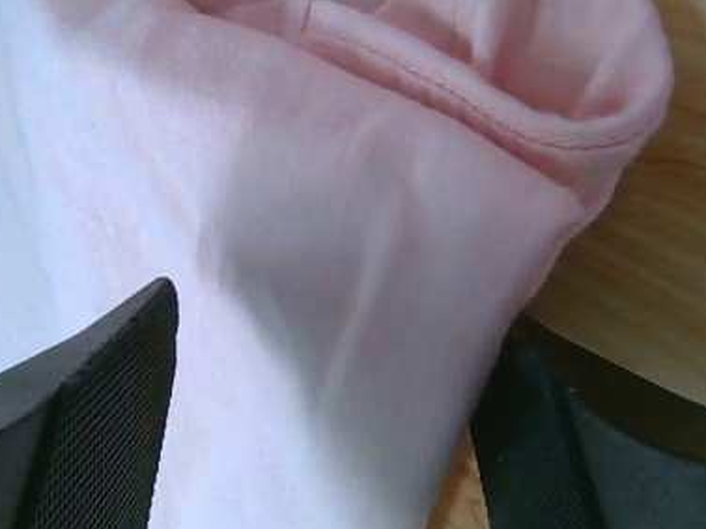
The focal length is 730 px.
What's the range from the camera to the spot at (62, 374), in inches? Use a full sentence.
The spot at (62, 374) sits 3.8 inches from the camera.
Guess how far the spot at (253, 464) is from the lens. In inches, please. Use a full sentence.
Along the camera's viewing axis, the spot at (253, 464) is 6.5 inches out.
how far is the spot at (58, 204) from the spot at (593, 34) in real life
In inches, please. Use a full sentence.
The distance from the spot at (593, 34) to the spot at (58, 204) is 5.6 inches.
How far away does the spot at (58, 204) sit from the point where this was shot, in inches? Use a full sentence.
The distance between the lens and the spot at (58, 204) is 7.5 inches.
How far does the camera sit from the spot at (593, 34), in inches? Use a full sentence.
The camera is separated from the spot at (593, 34) by 4.4 inches.
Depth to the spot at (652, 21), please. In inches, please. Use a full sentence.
Seen from the camera, the spot at (652, 21) lies at a depth of 4.1 inches.
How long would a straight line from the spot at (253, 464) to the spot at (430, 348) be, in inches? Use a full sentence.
Between the spot at (253, 464) and the spot at (430, 348), the distance is 2.5 inches.
